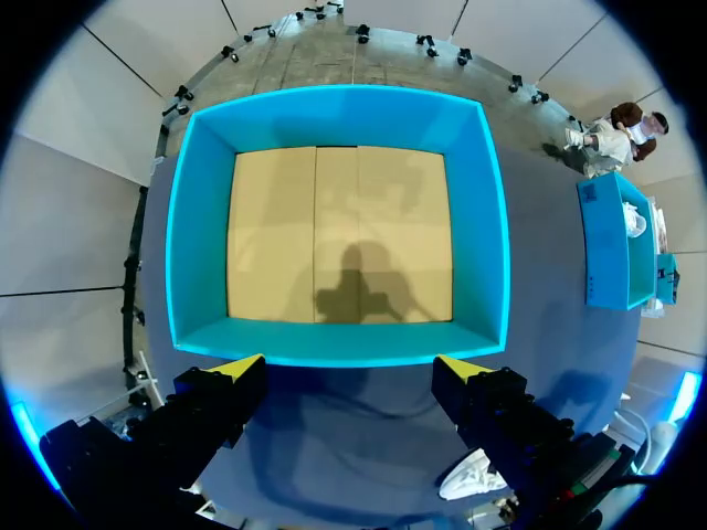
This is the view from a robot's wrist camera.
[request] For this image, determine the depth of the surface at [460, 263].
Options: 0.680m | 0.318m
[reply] 0.318m
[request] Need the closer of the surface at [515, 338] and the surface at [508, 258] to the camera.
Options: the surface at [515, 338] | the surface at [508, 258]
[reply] the surface at [508, 258]
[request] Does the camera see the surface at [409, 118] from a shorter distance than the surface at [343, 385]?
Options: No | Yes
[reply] Yes
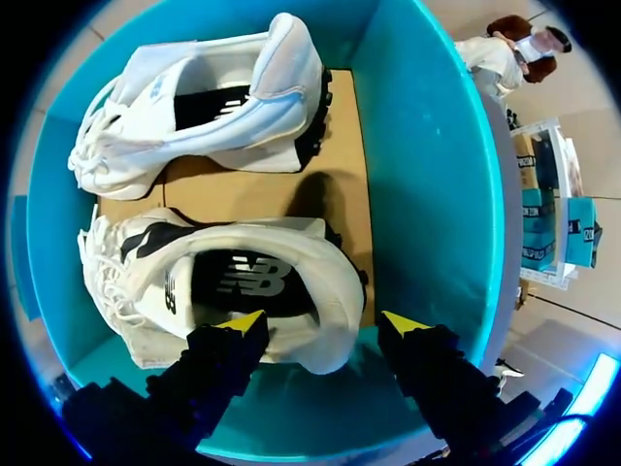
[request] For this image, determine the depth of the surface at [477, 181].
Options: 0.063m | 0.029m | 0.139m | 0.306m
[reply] 0.063m
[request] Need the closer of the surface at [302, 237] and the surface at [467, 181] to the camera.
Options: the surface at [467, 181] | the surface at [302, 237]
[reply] the surface at [467, 181]
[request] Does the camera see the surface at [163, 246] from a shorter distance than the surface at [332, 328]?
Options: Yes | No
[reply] No
